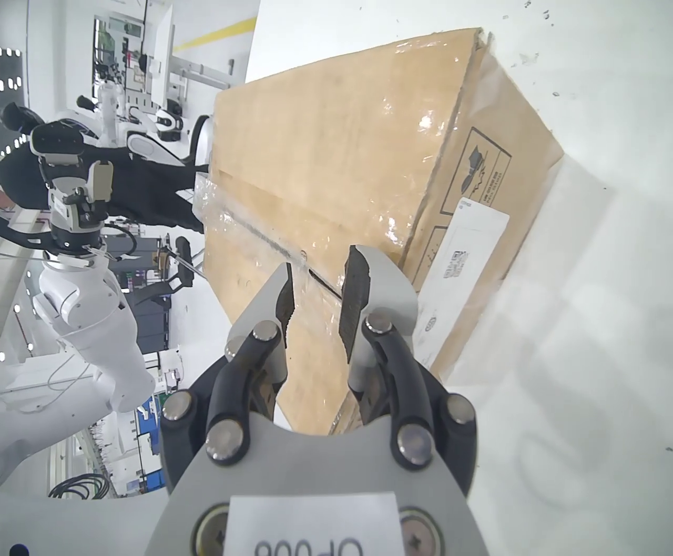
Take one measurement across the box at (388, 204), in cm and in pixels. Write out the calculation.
Actual size ~ 32.8 cm
Opposite edges: (216, 293), (543, 124)
Size in pixels = sqrt((543 - 216)**2 + (293 - 124)**2) = 368 px
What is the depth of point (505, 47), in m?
0.19
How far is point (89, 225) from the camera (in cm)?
31.6
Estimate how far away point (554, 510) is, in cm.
17.8
